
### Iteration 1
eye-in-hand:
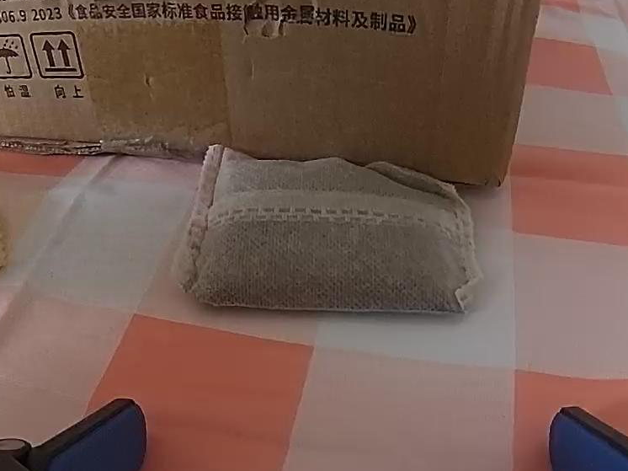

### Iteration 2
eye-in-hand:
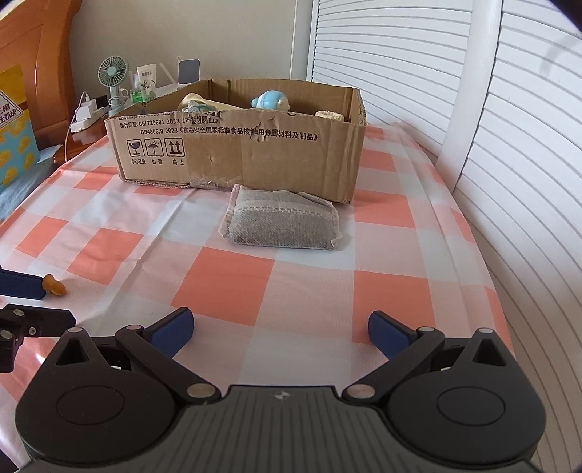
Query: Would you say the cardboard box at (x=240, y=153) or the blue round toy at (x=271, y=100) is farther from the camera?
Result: blue round toy
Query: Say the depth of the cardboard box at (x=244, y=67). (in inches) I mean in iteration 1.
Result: 7.5
